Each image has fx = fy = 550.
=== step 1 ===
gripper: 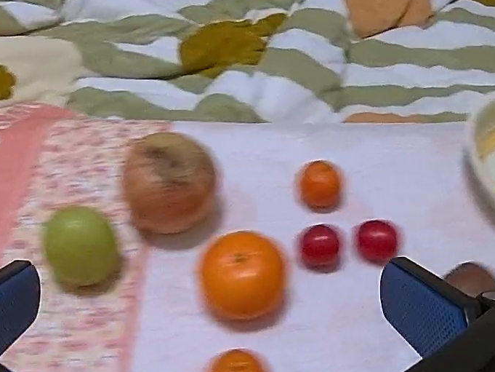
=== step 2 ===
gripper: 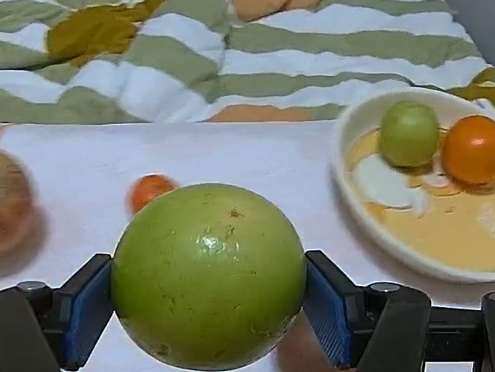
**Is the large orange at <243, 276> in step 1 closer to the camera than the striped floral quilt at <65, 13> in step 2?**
yes

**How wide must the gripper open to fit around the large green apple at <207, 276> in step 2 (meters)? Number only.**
0.049

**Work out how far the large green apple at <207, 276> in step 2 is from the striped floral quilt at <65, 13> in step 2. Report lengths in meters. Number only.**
0.820

